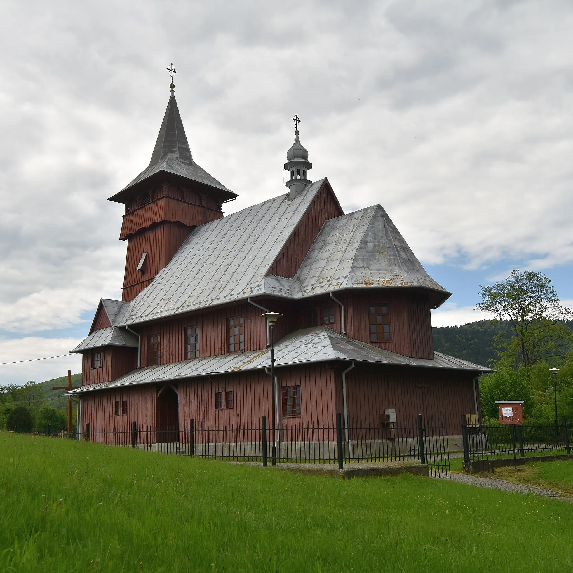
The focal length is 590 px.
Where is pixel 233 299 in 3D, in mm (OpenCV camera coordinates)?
(-2045, 512, 22781)

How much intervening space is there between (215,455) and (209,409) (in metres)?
3.23

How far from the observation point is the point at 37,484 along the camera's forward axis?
625 centimetres

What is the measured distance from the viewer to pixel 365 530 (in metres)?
6.47

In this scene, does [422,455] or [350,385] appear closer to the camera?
[422,455]

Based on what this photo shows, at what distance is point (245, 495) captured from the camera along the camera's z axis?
7820 millimetres

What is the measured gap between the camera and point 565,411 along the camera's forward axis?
101 ft

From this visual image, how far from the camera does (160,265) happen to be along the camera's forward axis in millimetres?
31312

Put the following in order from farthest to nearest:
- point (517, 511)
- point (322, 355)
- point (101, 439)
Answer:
1. point (101, 439)
2. point (322, 355)
3. point (517, 511)

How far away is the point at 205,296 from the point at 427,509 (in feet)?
56.6

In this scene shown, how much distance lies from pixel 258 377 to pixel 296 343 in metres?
1.77

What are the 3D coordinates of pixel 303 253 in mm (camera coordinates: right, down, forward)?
(738, -1376, 24938)

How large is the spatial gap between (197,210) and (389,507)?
26.6 m

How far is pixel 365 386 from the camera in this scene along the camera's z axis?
62.5 feet

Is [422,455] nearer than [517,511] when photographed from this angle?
No

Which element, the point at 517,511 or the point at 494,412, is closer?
the point at 517,511

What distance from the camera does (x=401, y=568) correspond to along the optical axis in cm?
510

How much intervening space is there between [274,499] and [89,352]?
24.4m

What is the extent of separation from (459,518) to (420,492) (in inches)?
93.3

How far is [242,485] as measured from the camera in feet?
28.5

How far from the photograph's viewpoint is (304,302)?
907 inches

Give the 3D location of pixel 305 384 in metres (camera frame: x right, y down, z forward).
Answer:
(0.61, 3.15, 18.94)

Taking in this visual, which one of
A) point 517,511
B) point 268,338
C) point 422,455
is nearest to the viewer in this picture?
point 517,511
